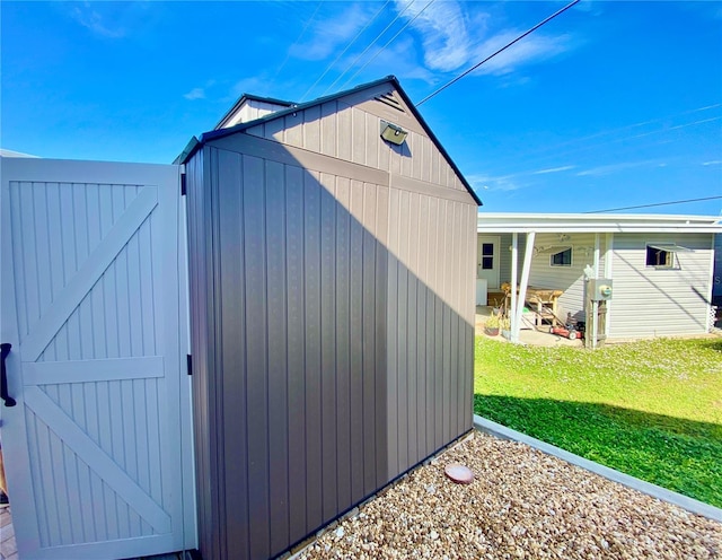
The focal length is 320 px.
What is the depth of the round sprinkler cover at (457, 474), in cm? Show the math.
Opposite edges: (444, 470), (473, 477)
Actual span ≈ 25.3 cm
Apparent span = √((473 - 444)² + (477 - 470)²) = 30 px
Depth = focal length × actual span / apparent span = 320 × 25.3 / 30 = 269.9 cm
